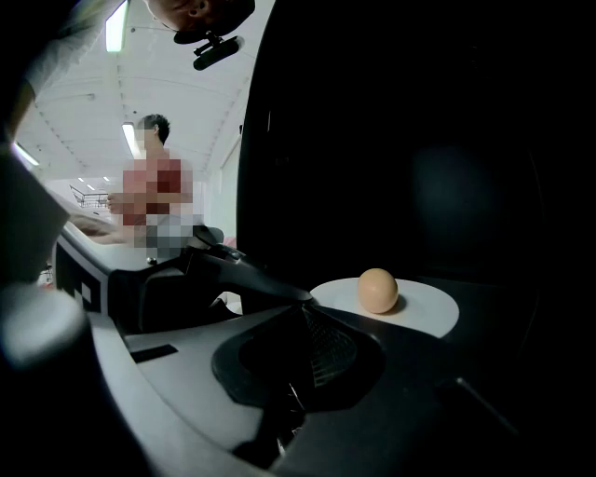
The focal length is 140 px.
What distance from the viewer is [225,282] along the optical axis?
97 millimetres

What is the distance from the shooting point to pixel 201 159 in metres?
2.995

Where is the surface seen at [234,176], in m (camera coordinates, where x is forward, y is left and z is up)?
(2.194, 1.145, 1.026)

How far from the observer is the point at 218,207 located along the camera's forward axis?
2.863 metres

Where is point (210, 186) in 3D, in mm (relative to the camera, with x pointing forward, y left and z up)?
(3346, 2438, 1340)

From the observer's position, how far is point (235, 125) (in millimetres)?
1895

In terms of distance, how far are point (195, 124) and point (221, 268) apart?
3.345 metres

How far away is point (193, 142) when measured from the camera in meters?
2.305

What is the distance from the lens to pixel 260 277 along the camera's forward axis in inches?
4.25

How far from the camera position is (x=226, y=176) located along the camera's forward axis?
101.84 inches

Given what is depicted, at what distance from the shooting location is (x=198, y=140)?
230.2cm

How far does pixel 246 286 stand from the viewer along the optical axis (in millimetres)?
102

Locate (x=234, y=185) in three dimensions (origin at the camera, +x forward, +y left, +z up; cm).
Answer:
(215.7, 111.0, 83.9)
